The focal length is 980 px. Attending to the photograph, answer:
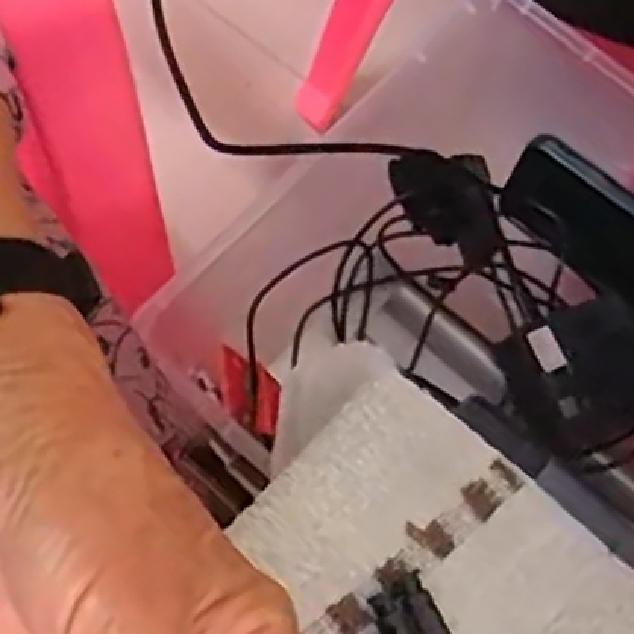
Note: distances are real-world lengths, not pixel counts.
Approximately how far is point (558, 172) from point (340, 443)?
1.175ft

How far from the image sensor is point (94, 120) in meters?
0.42

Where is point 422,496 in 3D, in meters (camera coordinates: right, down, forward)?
(0.032, 0.055, 0.302)

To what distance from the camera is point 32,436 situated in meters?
0.24

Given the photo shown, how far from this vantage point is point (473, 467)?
306 mm

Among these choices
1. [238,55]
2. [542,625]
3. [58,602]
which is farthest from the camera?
[238,55]

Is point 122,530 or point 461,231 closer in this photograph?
point 122,530

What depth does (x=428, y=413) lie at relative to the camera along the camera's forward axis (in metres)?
0.32

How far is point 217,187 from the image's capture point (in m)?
0.91

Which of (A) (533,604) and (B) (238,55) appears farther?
(B) (238,55)

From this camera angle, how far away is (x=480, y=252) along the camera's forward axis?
2.075 ft

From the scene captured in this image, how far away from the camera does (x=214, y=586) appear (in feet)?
0.79

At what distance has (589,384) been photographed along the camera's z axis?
58.3 centimetres

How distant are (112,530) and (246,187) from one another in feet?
2.26

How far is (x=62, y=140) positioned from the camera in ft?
1.36

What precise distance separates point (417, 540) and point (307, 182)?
423 mm

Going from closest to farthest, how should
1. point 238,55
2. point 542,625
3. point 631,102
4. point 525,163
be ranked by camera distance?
point 542,625
point 631,102
point 525,163
point 238,55

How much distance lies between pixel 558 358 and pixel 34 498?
0.41m

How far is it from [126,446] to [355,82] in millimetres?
705

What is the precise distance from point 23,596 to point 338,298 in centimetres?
40.9

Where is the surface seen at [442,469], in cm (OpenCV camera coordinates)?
(3.9, 4.7, 30.6)

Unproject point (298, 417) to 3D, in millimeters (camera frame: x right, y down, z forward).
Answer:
(-7, 36, 349)

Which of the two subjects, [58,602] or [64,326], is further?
[64,326]
